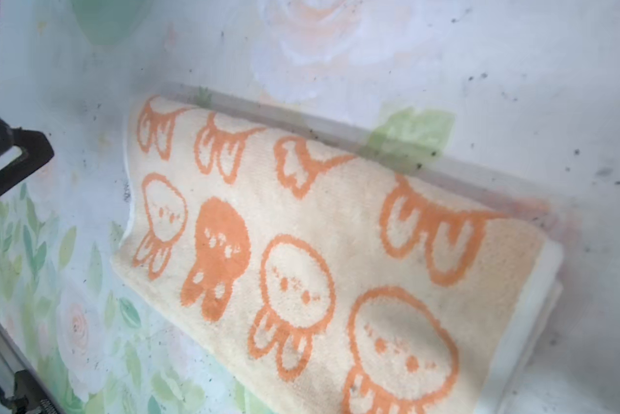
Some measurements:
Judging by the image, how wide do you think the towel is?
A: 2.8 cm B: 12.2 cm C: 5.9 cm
B
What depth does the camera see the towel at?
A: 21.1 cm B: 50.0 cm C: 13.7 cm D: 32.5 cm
C
